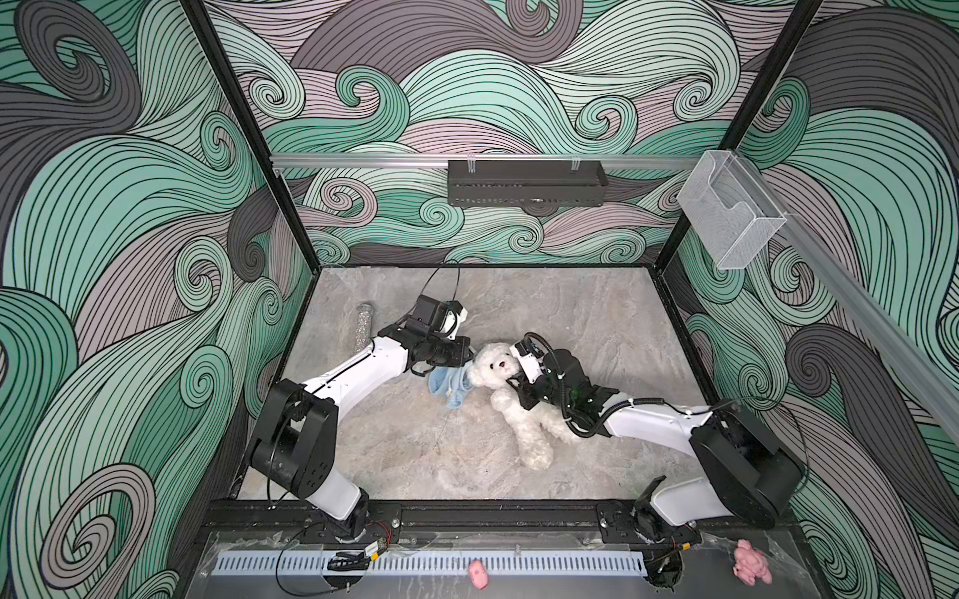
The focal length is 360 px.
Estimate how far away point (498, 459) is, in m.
0.83
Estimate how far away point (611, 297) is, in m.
1.15
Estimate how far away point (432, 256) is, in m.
1.24
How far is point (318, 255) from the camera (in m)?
1.24
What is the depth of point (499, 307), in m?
1.12
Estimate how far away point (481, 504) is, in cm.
78.1
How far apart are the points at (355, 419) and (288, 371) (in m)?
0.24
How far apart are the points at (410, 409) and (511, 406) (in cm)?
26.7
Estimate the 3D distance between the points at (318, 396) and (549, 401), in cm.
46.3
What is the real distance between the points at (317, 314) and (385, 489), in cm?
55.9
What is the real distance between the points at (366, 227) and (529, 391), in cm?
72.1
